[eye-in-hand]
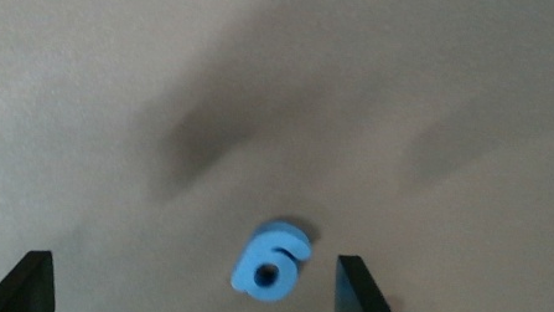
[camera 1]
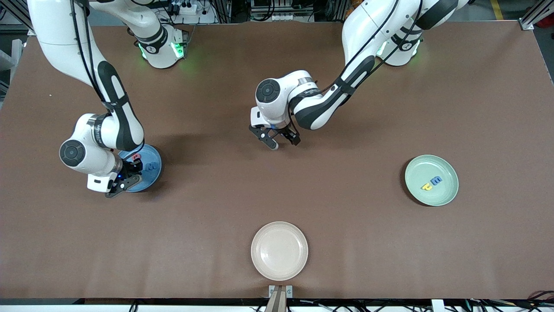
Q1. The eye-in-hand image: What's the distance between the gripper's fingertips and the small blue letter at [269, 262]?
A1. That's about 3.8 centimeters.

